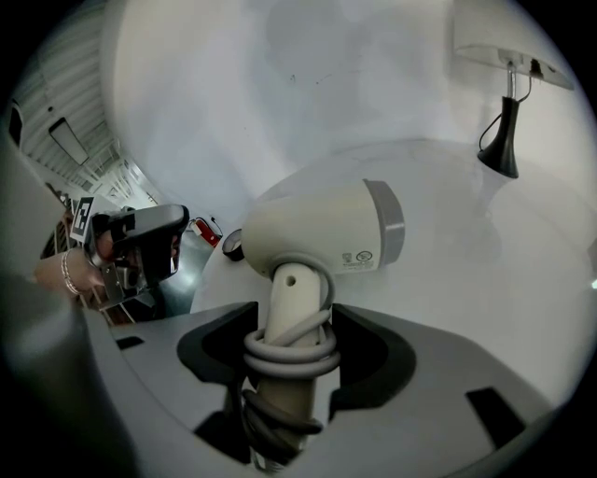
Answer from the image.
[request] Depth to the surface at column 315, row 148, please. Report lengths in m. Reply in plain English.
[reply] The estimated depth of the surface at column 315, row 148 from the camera is 0.413 m.
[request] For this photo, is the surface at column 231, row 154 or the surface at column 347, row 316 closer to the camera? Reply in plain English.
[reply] From the camera's viewpoint, the closer of the surface at column 231, row 154 and the surface at column 347, row 316 is the surface at column 347, row 316.
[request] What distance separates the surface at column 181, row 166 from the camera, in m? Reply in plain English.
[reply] The estimated depth of the surface at column 181, row 166 from the camera is 0.826 m.
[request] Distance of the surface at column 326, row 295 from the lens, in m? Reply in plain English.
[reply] The image puts the surface at column 326, row 295 at a depth of 0.089 m.
